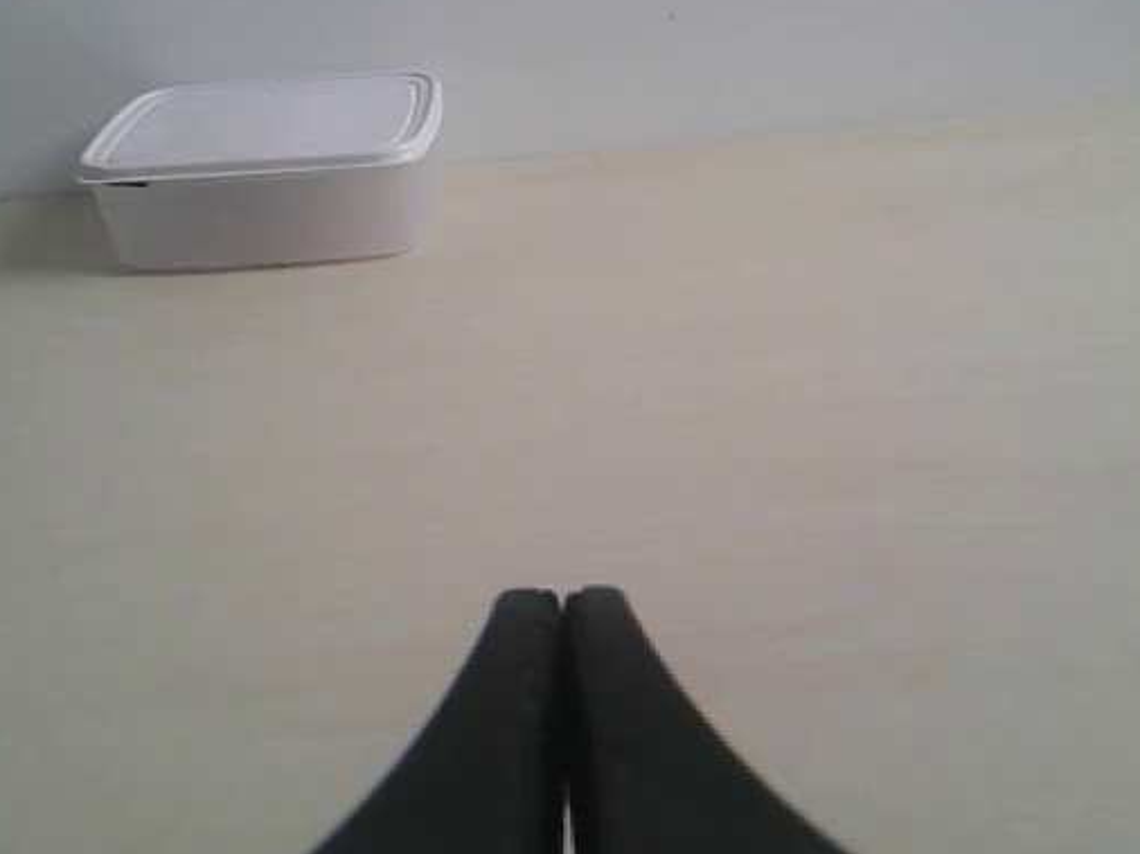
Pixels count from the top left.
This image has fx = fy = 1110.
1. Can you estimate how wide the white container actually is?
approximately 0.182 metres
